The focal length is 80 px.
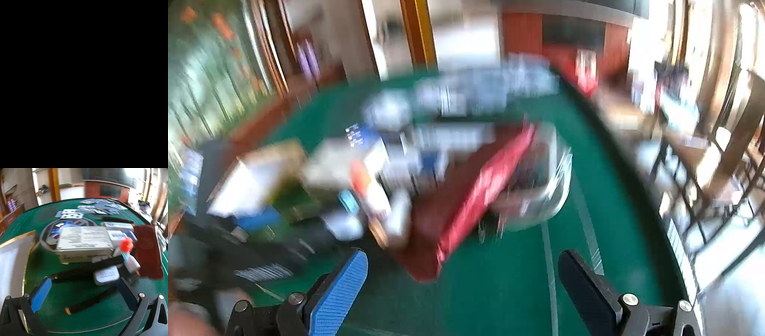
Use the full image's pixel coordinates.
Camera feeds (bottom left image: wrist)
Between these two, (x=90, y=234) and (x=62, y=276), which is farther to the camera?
(x=90, y=234)

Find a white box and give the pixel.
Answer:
(84,241)

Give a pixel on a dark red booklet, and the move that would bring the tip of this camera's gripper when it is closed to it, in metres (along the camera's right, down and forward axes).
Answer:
(147, 252), offset (0.149, -0.041, 0.012)

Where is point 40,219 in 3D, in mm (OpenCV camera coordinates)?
(-206, -157, 318)

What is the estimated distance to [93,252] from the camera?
0.465 ft

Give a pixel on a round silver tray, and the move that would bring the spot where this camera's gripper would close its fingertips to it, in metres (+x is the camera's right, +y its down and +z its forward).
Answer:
(48, 231), offset (-0.122, -0.111, 0.118)

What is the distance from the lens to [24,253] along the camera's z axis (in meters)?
0.177

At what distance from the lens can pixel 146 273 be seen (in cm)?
12.5

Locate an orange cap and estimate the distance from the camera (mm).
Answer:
[126, 245], 114 mm

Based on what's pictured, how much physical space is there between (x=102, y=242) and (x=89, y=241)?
0.025m

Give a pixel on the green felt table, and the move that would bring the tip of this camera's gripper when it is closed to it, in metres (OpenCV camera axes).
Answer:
[110, 314], offset (0.046, 0.068, -0.027)

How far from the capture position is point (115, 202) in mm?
463

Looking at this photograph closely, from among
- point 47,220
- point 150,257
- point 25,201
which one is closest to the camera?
point 150,257

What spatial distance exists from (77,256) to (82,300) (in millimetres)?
83

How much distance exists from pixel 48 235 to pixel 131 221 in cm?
32.4

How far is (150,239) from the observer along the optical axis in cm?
15.0

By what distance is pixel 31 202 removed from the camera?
1.101m

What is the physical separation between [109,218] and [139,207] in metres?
1.732

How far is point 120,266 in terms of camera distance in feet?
0.519

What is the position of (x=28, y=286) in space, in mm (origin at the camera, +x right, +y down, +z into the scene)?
(-120, 75, 130)

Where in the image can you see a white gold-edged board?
[7, 271]

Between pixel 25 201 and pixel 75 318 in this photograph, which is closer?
pixel 75 318

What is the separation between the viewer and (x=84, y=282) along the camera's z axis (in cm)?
14.3
